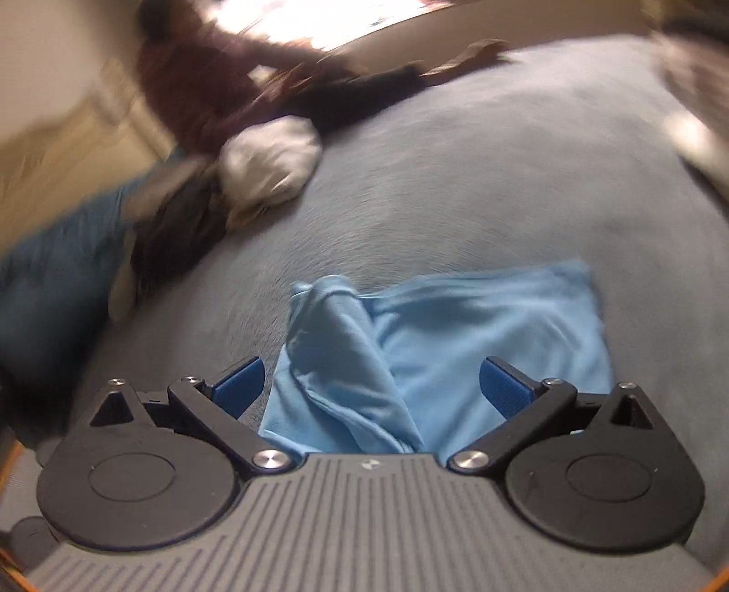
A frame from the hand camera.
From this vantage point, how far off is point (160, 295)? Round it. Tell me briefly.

It's 24 inches away.

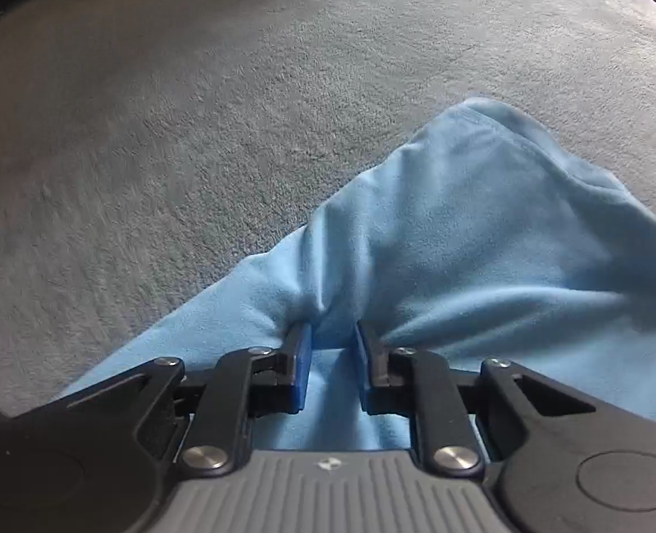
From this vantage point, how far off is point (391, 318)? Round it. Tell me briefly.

It's 6 inches away.

